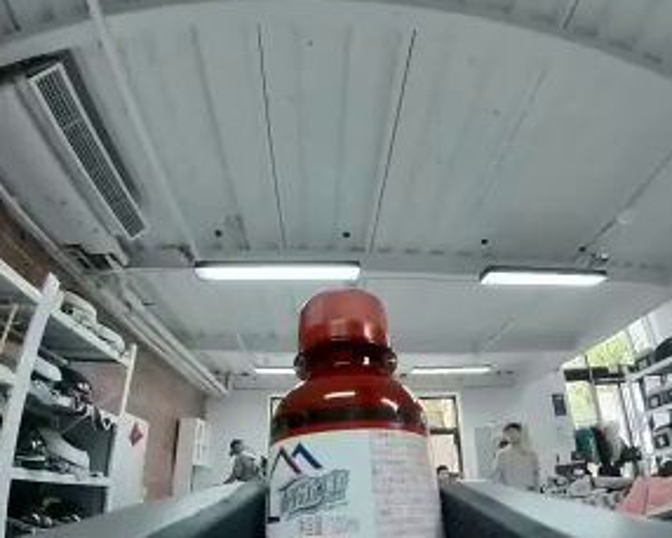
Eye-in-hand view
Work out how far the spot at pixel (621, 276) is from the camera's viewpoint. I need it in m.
2.860 metres
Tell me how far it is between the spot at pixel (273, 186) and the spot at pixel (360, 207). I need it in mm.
603 millimetres
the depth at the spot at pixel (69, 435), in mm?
1877 millimetres
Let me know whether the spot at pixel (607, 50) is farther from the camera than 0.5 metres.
yes
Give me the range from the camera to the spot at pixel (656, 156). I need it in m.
1.841 metres
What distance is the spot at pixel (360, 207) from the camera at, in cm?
244.9 centimetres
